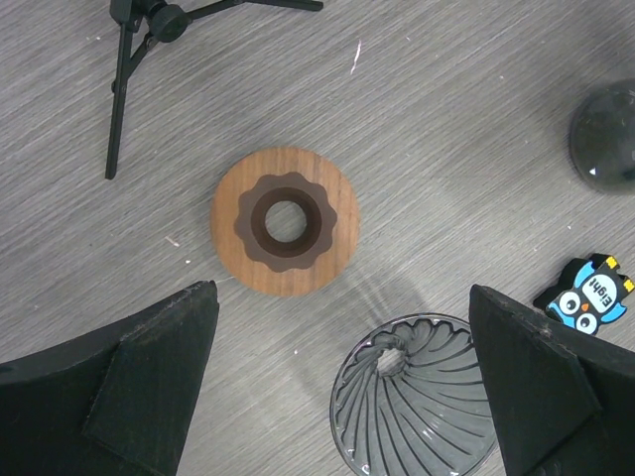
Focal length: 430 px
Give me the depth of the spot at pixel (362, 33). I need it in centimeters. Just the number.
31.2
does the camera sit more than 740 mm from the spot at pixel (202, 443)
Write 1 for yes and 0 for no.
0
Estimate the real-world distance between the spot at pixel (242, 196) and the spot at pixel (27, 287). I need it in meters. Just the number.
0.163
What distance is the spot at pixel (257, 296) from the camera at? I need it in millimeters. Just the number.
318
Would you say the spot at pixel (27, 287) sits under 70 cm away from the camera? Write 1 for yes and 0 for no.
1
